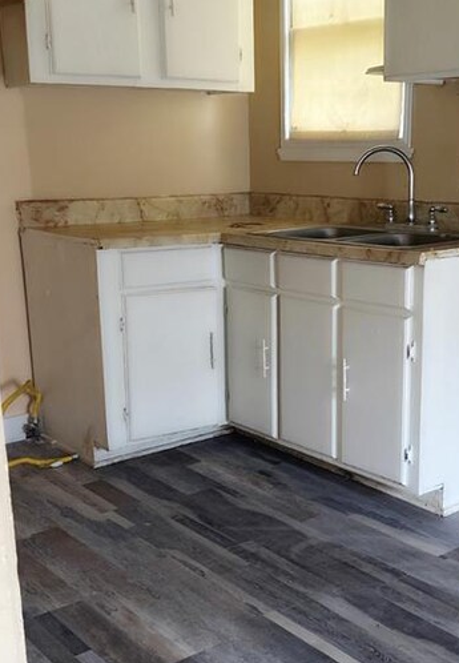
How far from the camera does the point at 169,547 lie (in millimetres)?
2752

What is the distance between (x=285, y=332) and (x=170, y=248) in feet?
1.76

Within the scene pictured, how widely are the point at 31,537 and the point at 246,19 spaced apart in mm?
2313

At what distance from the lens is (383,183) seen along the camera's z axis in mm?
3640

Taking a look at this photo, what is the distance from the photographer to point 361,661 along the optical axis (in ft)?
6.88

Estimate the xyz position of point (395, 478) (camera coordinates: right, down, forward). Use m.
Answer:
(0.54, 0.48, 2.90)

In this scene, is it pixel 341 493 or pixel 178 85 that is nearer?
pixel 341 493

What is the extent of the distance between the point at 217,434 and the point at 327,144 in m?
1.31

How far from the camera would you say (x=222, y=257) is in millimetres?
3579

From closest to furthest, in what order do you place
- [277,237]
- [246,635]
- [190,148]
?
1. [246,635]
2. [277,237]
3. [190,148]

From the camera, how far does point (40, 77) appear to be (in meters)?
3.41

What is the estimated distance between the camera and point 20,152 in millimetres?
3682

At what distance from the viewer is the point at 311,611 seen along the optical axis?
2.34 m

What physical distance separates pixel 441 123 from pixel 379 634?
1.95 meters

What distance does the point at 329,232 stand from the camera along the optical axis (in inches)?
144

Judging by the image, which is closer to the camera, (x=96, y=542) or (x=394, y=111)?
(x=96, y=542)

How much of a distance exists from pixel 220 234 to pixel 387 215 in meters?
0.65

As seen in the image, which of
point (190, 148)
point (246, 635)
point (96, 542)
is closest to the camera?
point (246, 635)

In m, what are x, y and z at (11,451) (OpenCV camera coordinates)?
(-0.87, 0.49, 3.68)

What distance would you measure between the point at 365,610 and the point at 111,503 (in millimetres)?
1102

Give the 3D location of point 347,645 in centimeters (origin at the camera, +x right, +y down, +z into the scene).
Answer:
(29, 77, 217)

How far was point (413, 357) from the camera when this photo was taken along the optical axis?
2782mm

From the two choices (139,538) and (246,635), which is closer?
(246,635)
